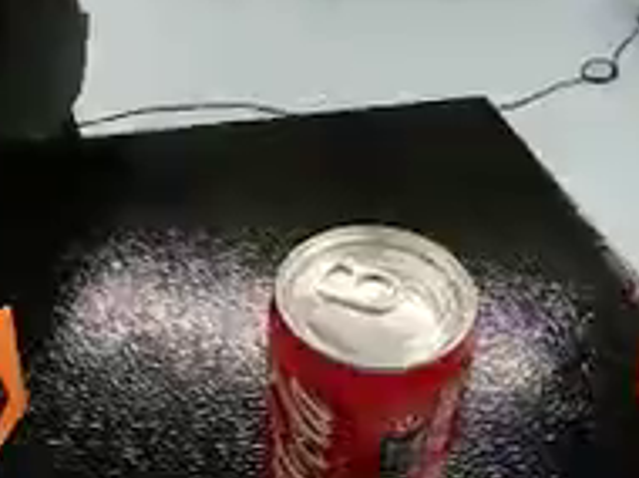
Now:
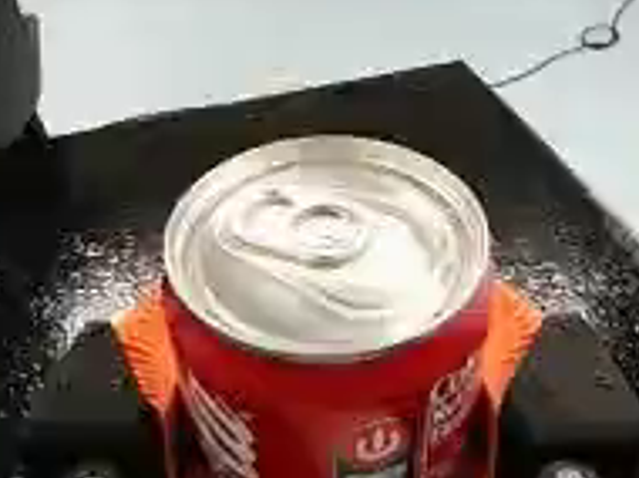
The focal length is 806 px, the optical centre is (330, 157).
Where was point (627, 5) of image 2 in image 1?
[629, 42]
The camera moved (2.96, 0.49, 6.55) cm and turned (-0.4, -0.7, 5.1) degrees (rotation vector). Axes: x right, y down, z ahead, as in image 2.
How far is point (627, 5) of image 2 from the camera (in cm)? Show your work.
In image 1: (629, 42)
Lens distortion: small
With the camera's turn undone = (629, 42) rotated by (0.4, 0.7, -5.1) degrees = (629, 9)
Parallax in y = 9 − 5 = 4 px, too small to triangulate
Depth ≈ 247.9 cm
